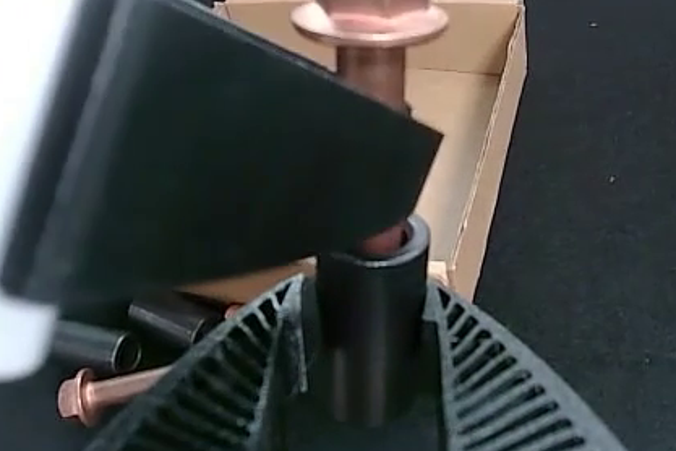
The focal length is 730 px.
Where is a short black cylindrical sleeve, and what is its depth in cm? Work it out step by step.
Pixel: (373, 343)
Opposite edges: (321, 323), (421, 320)
Apparent size = sqrt((421 - 321)^2 + (323 - 320)^2) = 100 px
Actual size: about 1.8 cm
Depth = focal length * actual size / apparent size = 730 * 1.8 / 100 = 13.1 cm
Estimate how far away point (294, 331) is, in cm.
12.0
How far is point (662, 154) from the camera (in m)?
0.319
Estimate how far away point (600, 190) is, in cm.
31.1
